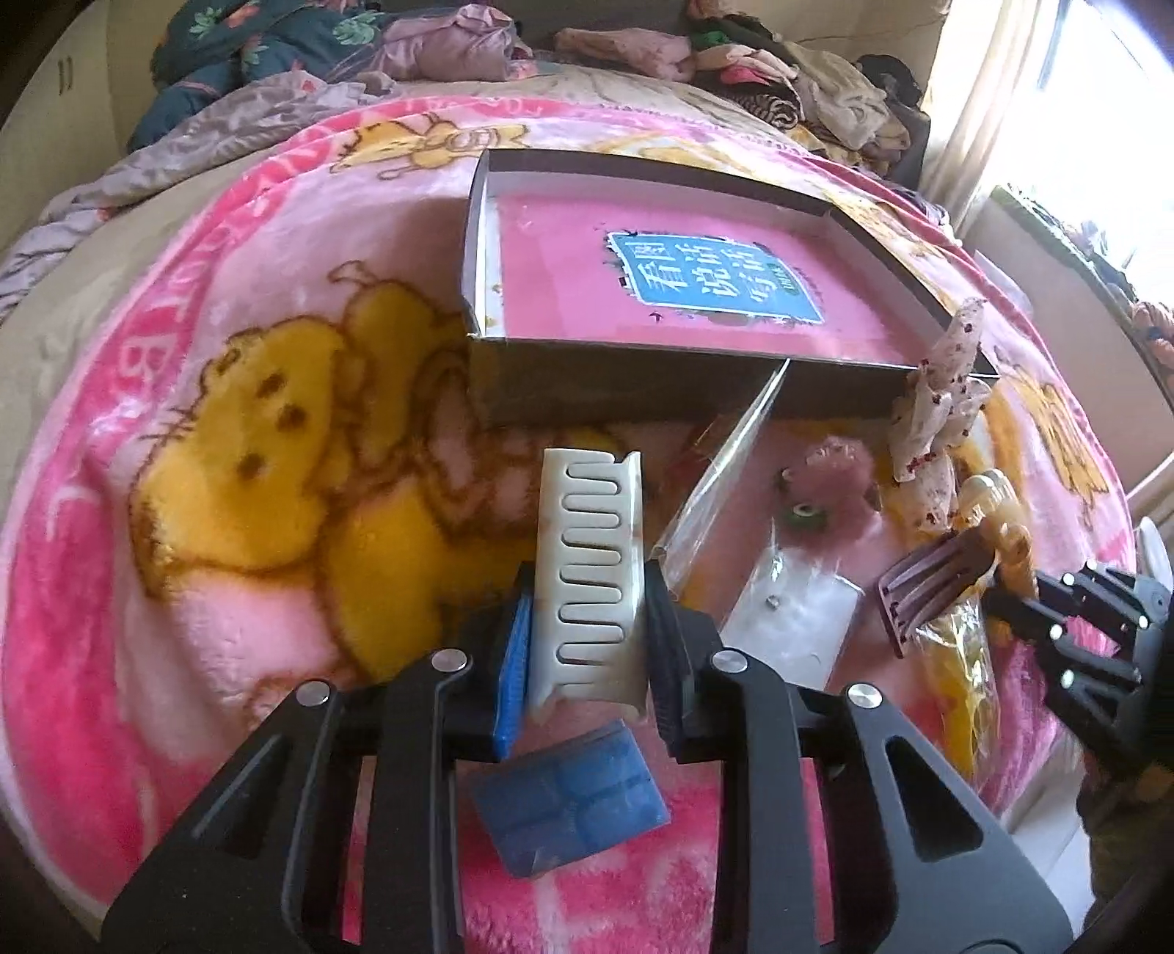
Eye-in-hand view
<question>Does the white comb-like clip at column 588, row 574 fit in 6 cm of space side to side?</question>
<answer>yes</answer>
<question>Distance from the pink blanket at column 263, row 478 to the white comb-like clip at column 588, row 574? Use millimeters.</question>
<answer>They're about 116 mm apart.</answer>
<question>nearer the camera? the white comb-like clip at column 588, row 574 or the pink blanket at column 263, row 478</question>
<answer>Closer: the white comb-like clip</answer>
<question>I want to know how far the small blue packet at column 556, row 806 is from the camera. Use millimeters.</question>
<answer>82 mm, roughly.</answer>
